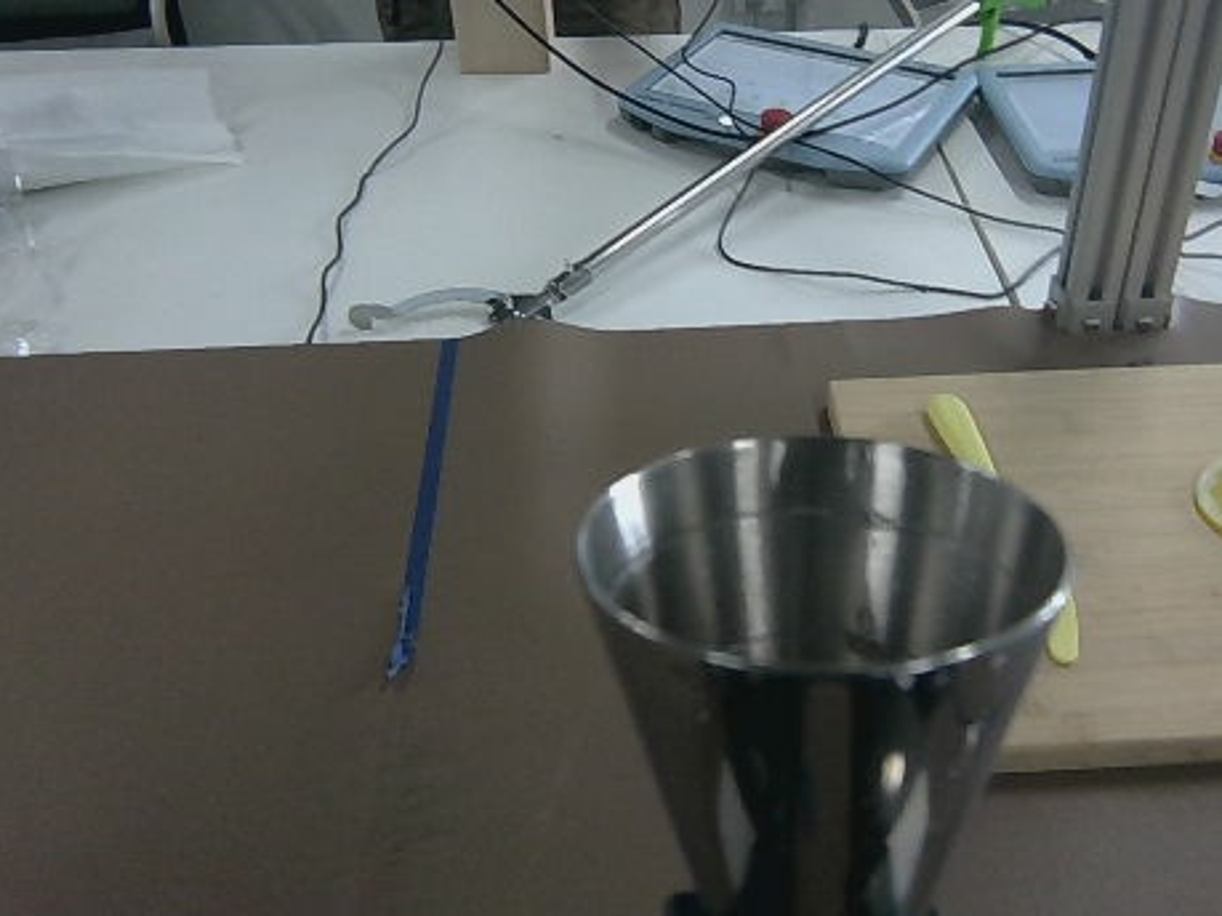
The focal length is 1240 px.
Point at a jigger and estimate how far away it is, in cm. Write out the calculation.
Location: (850, 744)
Edge pixels: (624, 687), (1023, 687)
Apparent size = 1023 − 624 = 399 px
Actual size ≈ 6.8 cm
Depth = focal length × actual size ÷ apparent size = 1240 × 6.8 ÷ 399 = 21.1 cm
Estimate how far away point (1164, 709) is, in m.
0.508
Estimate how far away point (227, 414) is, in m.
0.683
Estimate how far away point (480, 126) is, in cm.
120.0
